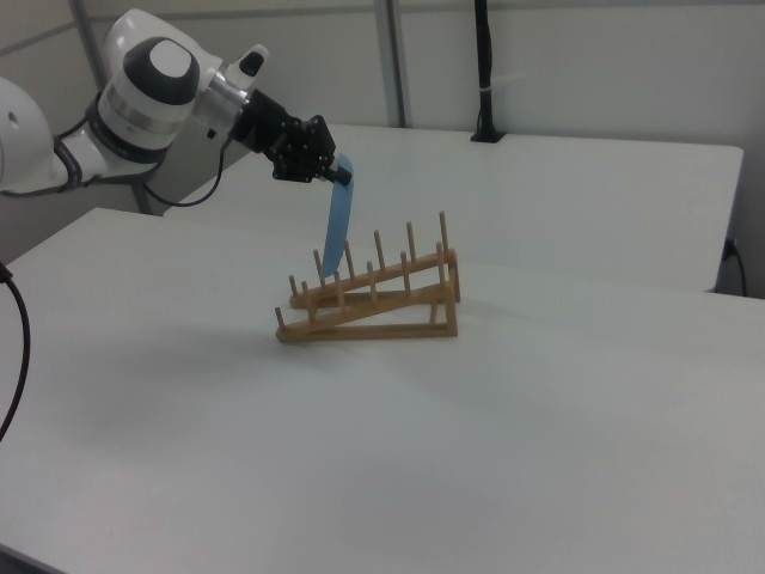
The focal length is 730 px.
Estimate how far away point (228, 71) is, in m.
0.946
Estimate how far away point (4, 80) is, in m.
0.687
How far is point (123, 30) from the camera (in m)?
0.894
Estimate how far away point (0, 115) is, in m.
0.655
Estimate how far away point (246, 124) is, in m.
0.968
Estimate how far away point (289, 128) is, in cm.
98.8
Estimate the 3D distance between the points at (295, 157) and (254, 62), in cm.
14.1
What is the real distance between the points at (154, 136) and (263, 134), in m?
0.151
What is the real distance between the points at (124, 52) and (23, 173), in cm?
25.0
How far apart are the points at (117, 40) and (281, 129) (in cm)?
23.0
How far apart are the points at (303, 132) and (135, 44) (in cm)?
23.7
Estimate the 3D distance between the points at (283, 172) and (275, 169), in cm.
1.4
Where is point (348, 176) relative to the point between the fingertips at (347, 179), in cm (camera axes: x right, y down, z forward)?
0.2, -0.4, -0.7
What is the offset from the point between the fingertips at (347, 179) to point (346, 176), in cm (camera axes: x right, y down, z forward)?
-0.1, -0.3, -1.5
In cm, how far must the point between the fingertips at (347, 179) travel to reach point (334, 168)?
3.2
